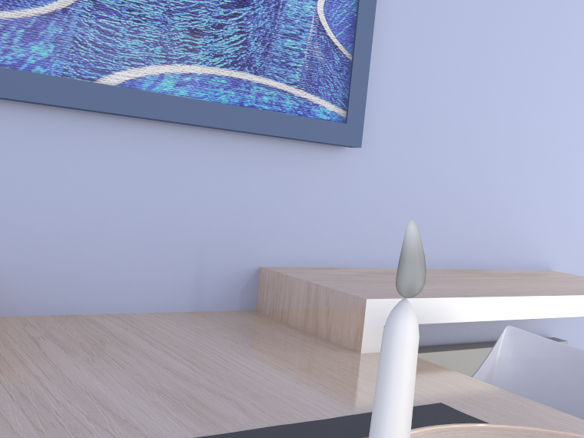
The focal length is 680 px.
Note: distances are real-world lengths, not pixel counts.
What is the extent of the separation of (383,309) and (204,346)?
40 cm

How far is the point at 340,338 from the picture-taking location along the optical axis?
156cm

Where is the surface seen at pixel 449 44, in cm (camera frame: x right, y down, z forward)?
(50, -55, 218)

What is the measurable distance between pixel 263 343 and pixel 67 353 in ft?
1.41

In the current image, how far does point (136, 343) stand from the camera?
1.40 meters

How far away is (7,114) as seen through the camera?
58.3 inches

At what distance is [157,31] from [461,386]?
3.35 feet

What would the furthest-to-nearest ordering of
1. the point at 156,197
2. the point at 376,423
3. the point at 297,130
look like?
the point at 297,130, the point at 156,197, the point at 376,423

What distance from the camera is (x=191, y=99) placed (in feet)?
5.36

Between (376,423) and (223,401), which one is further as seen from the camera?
(223,401)

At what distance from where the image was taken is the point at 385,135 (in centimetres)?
207

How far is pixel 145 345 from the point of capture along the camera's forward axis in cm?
138

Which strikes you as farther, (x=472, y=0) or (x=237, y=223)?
(x=472, y=0)

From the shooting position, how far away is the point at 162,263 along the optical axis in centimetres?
171

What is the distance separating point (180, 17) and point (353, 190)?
28.4 inches

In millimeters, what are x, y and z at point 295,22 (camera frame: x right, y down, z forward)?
(9, -506, 1776)

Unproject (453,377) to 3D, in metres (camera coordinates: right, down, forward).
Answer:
(0.33, 0.32, 1.37)

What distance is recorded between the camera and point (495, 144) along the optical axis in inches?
92.1

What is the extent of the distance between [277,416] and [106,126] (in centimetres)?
87

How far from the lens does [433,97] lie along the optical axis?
2.16 m

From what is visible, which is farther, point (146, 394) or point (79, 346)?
point (79, 346)

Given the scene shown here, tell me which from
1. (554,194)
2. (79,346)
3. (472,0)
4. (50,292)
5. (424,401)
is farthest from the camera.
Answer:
(554,194)

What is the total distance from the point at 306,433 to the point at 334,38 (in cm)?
119
